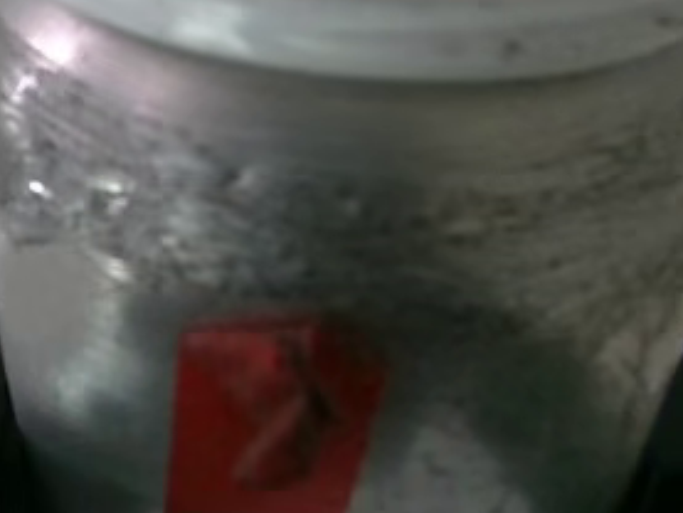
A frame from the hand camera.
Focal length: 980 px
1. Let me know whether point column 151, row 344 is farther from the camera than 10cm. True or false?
False.
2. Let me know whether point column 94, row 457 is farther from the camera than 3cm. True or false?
True.
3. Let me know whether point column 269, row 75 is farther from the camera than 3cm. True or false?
True.
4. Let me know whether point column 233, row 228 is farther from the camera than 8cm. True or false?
False.
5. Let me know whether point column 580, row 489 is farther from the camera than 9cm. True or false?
False.
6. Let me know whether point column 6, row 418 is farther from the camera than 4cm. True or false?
True.
